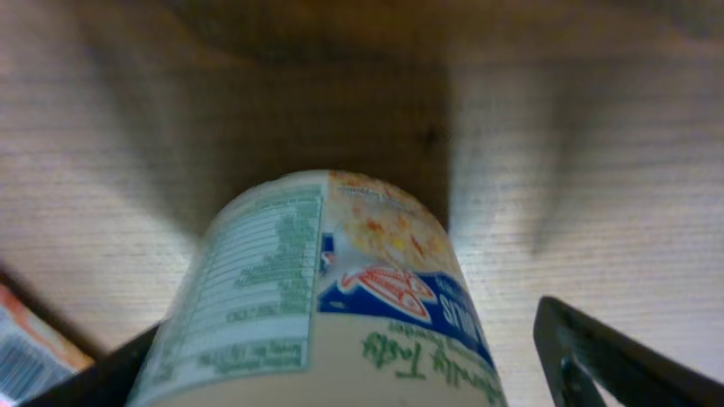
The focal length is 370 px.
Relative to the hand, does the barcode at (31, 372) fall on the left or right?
Left.
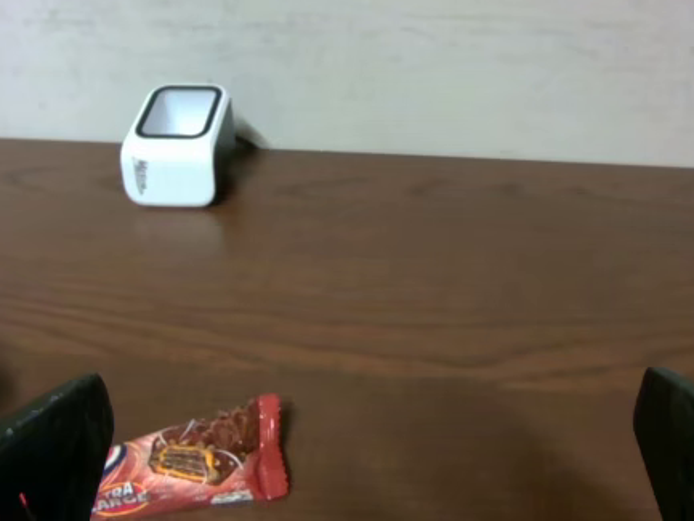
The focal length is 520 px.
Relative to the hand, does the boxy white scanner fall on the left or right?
Left.
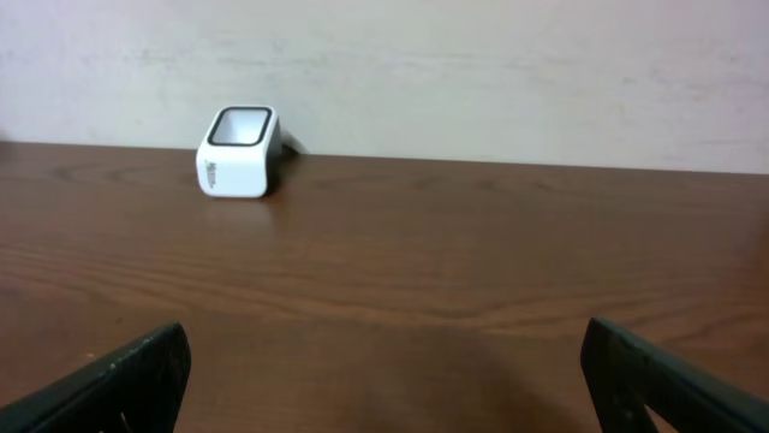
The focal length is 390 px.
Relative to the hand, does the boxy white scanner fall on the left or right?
Left.
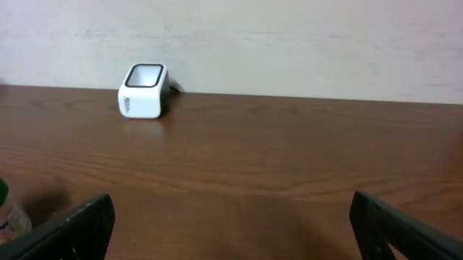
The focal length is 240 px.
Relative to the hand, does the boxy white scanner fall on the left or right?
Left.
